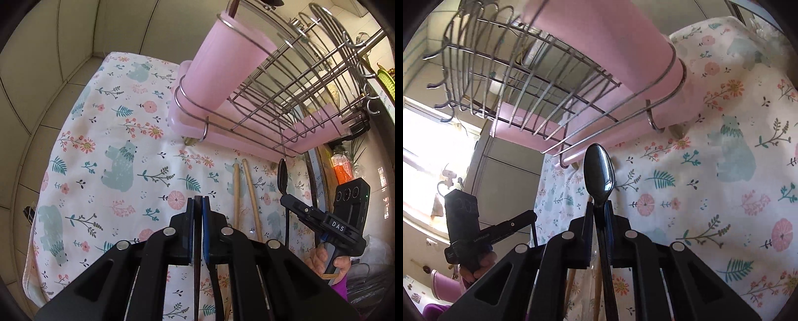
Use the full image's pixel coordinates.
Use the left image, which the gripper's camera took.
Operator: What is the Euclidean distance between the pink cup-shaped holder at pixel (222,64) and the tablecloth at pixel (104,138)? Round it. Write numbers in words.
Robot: Sixteen centimetres
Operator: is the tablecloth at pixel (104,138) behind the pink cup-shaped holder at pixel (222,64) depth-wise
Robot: Yes
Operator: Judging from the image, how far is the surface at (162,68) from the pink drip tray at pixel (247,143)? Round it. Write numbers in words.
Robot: Twenty-one centimetres
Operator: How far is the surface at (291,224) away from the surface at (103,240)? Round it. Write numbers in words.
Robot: Thirty-two centimetres
